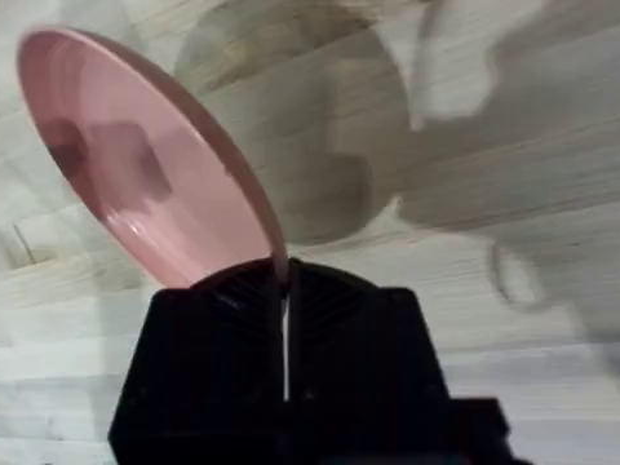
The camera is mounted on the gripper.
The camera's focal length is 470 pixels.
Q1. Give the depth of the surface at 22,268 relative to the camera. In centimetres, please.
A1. 48.9 cm

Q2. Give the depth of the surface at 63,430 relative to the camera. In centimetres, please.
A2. 57.1 cm

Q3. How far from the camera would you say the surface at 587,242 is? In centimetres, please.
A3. 29.0 cm

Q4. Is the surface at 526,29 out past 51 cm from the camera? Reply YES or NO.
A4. NO

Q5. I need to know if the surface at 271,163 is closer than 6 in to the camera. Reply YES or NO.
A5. NO

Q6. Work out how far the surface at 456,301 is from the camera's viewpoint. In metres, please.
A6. 0.331 m

